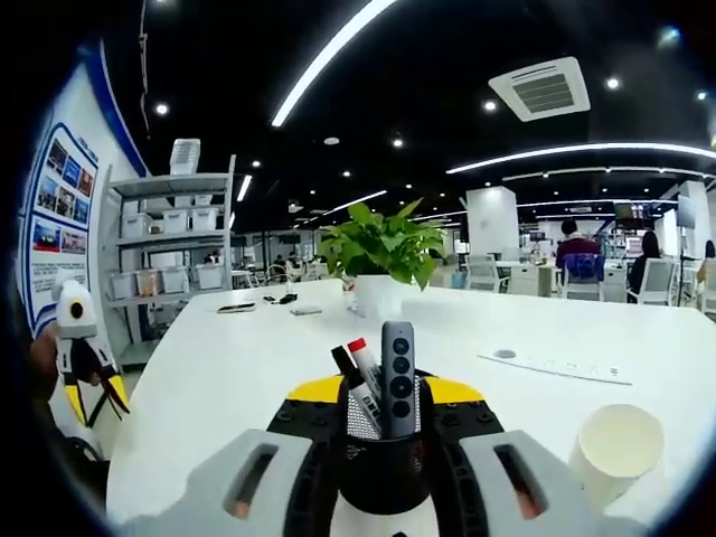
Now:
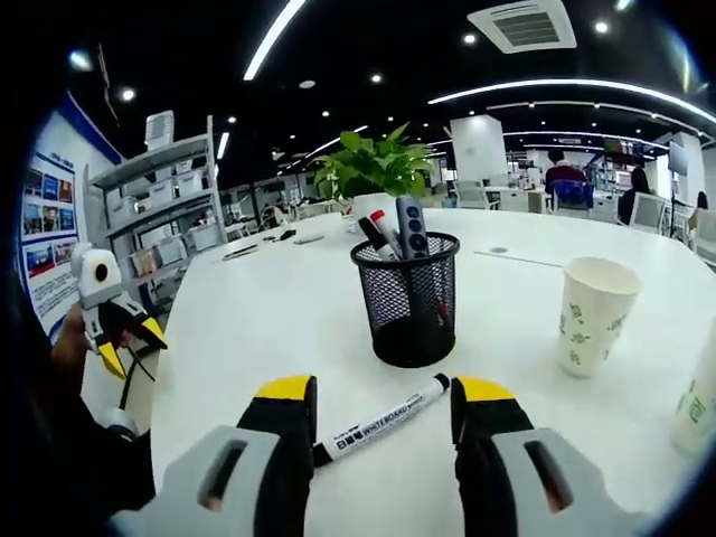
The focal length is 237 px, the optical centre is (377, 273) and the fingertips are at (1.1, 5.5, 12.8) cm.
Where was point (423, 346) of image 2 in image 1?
[389, 500]
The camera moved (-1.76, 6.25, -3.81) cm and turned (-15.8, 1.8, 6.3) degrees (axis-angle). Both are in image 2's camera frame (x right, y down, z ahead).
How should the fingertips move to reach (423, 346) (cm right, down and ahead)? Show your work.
In image 1: (389, 500)
Lens distortion: too large to triangulate
Estimated depth ≈ 18.4 cm
Right of the camera ≈ 3.7 cm
Down from the camera ≈ 5.9 cm
From the fingertips = (right, down, depth) − fingertips = (3.7, 5.9, 18.4) − (1.1, 5.5, 12.8) = (2.6, 0.4, 5.6) cm
Is that point where the fingertips would close? no
